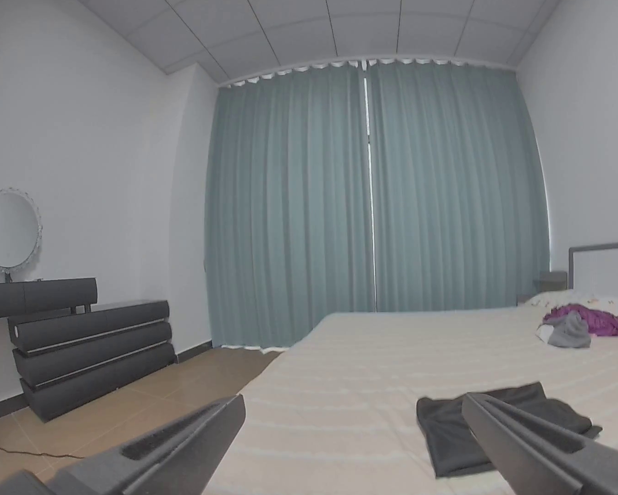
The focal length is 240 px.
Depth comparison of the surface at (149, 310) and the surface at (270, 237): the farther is the surface at (270, 237).
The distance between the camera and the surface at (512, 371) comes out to forty-four centimetres.
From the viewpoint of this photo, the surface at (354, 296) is one hundred ninety-four centimetres away.
